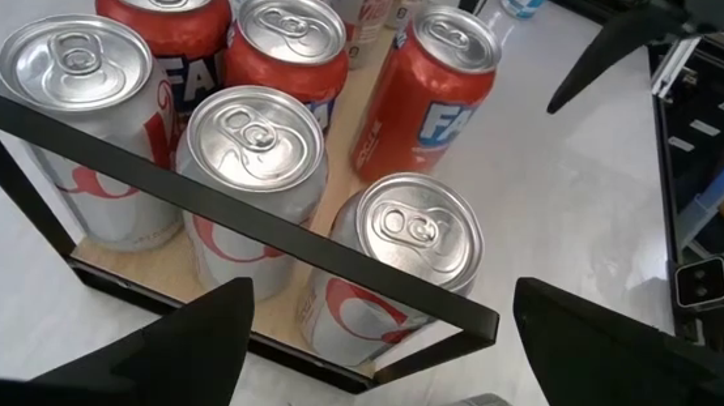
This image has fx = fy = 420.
Input: If the red can near x=284, y=54 is struck on the side facing away from the silver-and-red cola can near x=407, y=222, which way does it get knocked from the camera's view, left or right?
Output: right
Input: To place a cup beside the silver can near x=81, y=72 on the side away from the red can near x=284, y=54, should it go right or left of the silver can near x=81, y=72 in the image?
Output: left
Input: If the silver can near x=81, y=72 and the silver-and-red cola can near x=407, y=222 are sorted by x with reverse=True, which ends up last, the silver can near x=81, y=72 or the silver-and-red cola can near x=407, y=222?
Output: the silver can
